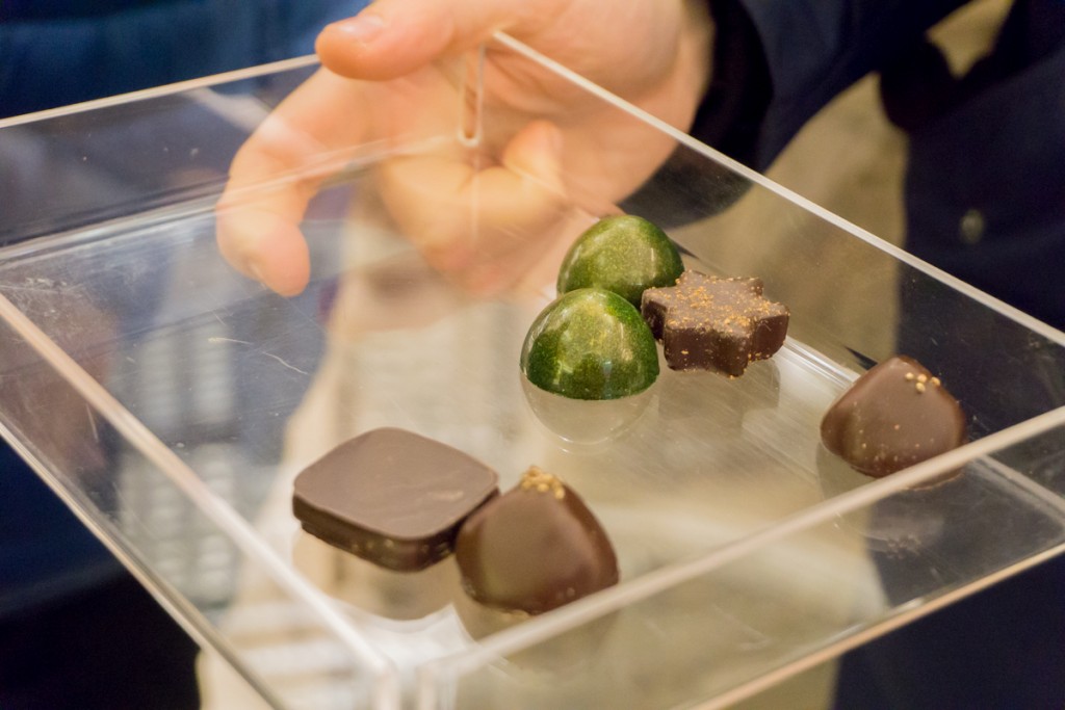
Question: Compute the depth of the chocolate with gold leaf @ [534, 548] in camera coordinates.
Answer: Looks like 32.5 cm.

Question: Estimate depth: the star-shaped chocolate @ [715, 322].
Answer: About 38.9 cm from the camera.

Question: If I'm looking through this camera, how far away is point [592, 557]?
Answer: Roughly 32.6 cm.

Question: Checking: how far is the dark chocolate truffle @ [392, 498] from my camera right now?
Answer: Roughly 34.1 cm.

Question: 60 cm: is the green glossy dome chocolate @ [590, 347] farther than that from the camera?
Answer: no

